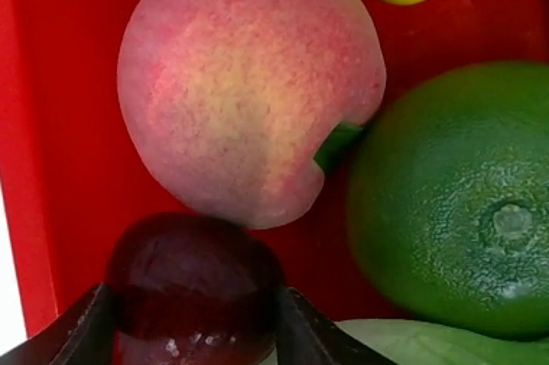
What is the remaining forward travel for the fingers to reach the peach located at [241, 80] in cm?
Answer:
3.3
With a tolerance of 4.6 cm, is the gripper pointed at the tray located at [25, 94]?
Answer:
no
